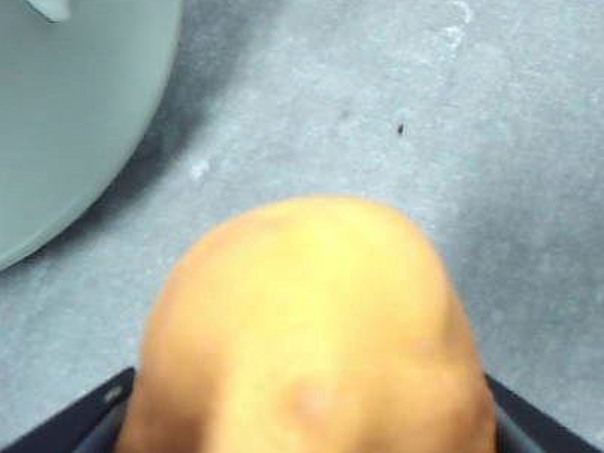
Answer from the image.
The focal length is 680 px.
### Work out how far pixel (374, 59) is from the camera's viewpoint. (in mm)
295 millimetres.

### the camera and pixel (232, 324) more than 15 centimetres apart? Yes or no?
No.

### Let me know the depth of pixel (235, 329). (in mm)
Depth: 91 millimetres.

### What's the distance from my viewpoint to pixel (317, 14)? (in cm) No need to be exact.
31 centimetres, roughly.

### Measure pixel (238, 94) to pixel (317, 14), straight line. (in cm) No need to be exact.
approx 5 centimetres

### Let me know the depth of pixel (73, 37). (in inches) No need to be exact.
Roughly 8 inches.

